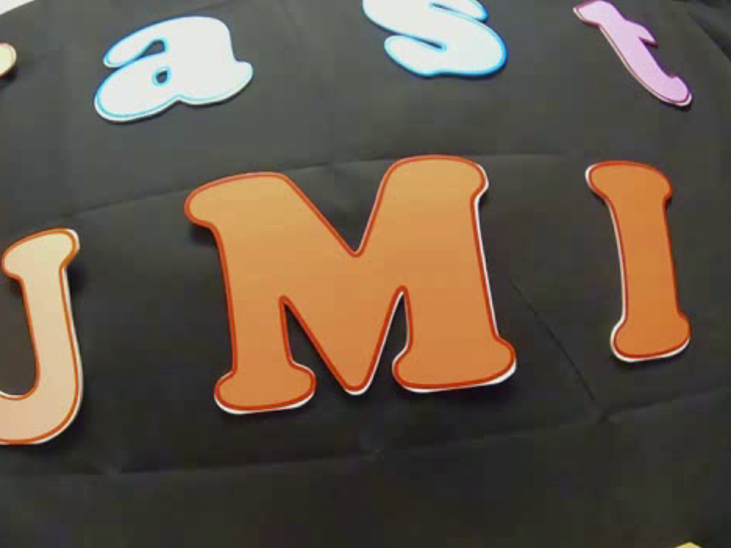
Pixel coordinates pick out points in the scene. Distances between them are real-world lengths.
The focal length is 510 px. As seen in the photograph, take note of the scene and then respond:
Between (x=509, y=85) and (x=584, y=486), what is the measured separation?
661 mm

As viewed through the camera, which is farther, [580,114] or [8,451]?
[580,114]

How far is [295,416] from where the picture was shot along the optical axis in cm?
59.6

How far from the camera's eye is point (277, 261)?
0.613 metres

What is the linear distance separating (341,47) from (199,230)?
39.1 cm

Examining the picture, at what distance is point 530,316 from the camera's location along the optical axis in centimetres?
63.1

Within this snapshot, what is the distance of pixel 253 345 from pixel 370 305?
155 mm

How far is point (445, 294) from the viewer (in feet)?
2.051

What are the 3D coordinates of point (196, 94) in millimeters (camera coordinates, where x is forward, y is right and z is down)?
(669, -218, -312)

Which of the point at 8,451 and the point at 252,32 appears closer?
the point at 8,451

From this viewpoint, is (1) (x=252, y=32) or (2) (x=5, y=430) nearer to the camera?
(2) (x=5, y=430)

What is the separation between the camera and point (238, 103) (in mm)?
666

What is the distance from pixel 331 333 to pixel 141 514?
39.5cm

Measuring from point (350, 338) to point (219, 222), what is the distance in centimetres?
23.2

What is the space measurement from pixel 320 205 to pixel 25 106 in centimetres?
54.3

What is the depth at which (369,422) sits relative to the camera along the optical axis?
1.991 ft

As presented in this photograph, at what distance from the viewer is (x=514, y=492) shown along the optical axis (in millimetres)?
634

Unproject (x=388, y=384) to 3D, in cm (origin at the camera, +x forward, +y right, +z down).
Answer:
(61.2, 3.1, 15.4)

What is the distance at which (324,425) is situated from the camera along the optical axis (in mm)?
600

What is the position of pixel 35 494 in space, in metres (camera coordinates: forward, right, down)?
(0.546, -0.478, 0.355)

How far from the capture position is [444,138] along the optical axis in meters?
0.671
